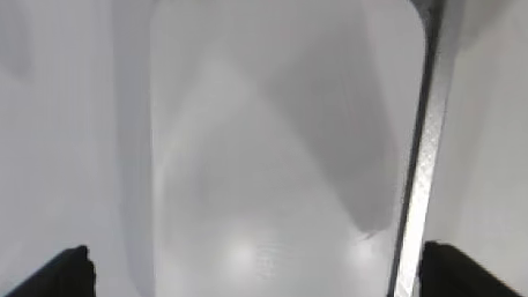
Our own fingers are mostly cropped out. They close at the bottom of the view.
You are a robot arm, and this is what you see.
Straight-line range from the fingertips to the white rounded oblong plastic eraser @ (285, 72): 1.9in.
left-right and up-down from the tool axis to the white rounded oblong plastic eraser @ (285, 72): Right by 0.3in and up by 1.5in.
